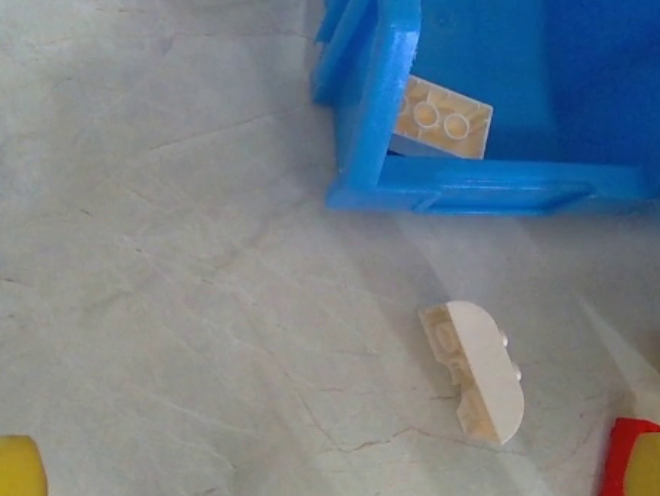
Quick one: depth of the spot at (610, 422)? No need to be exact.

0.29 meters

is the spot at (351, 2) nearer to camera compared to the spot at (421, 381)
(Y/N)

Y

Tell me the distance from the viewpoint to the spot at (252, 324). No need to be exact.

0.26 meters

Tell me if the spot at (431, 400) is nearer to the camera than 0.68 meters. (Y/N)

Y

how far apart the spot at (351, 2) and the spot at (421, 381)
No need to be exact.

0.17 meters

